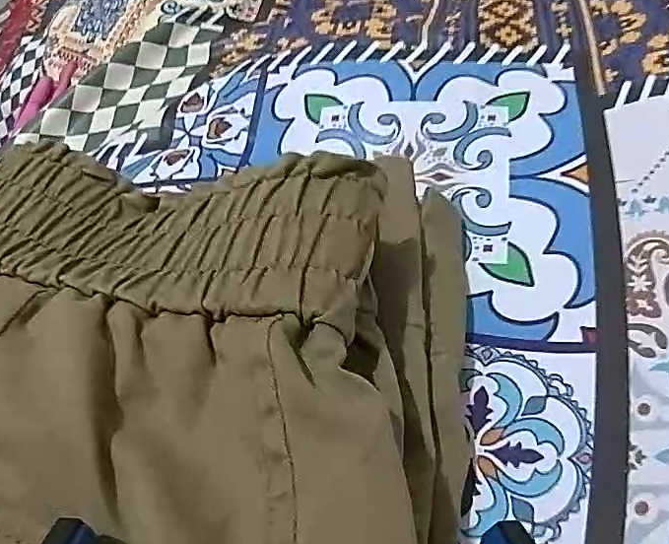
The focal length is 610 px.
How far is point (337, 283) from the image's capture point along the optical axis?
0.132m

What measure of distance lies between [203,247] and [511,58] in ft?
0.528

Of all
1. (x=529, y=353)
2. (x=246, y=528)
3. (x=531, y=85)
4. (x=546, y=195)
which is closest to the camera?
(x=246, y=528)

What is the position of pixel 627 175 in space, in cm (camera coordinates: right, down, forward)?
(9.6, -3.5, 18.4)

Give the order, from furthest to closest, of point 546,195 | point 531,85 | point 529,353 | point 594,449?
point 531,85, point 546,195, point 529,353, point 594,449

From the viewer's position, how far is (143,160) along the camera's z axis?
0.860 feet

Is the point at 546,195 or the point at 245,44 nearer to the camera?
the point at 546,195

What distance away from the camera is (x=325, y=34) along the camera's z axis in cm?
28.1

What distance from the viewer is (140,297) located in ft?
0.476

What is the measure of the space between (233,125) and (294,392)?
0.548 ft

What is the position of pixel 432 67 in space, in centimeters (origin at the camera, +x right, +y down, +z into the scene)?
(4.1, -8.6, 24.3)

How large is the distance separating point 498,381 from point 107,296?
0.105 m

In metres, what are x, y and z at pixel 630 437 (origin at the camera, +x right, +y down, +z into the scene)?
(0.074, 0.038, 0.135)

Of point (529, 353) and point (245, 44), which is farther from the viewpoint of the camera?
point (245, 44)

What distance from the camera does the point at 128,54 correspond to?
0.308 m

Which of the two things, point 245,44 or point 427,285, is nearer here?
point 427,285

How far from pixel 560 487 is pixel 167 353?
3.90 inches

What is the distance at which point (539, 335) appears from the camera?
0.164 m

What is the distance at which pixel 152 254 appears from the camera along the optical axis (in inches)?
6.24

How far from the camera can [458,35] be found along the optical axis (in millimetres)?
255

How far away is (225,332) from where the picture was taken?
13.4 cm

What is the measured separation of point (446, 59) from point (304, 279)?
6.09 inches

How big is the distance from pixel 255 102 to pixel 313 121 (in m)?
0.033
